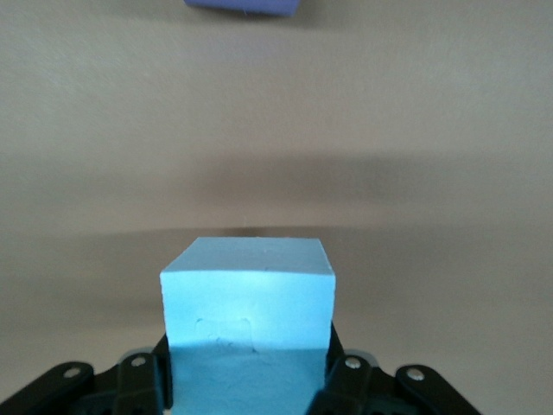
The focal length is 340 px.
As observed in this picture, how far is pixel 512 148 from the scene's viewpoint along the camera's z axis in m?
0.219

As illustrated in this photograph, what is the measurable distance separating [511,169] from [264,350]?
20.7 centimetres

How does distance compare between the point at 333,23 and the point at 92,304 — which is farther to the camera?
the point at 92,304

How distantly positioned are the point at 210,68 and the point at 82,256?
137 mm

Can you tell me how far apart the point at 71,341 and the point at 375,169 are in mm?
227

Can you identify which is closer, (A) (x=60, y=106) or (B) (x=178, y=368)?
(B) (x=178, y=368)

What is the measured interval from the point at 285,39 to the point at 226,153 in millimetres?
73

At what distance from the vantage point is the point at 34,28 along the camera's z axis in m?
0.173

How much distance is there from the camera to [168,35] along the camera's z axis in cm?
18.1

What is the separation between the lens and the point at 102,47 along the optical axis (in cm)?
17.9

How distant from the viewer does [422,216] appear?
0.733ft

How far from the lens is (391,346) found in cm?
24.6

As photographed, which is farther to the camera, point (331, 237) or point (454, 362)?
point (454, 362)

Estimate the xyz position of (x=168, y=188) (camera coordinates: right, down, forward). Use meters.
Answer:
(-0.066, -0.012, 0.200)

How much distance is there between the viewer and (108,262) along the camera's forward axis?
8.14 inches

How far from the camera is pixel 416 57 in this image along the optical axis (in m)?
0.198

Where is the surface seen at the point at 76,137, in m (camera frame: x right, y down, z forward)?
(-0.114, -0.040, 0.188)
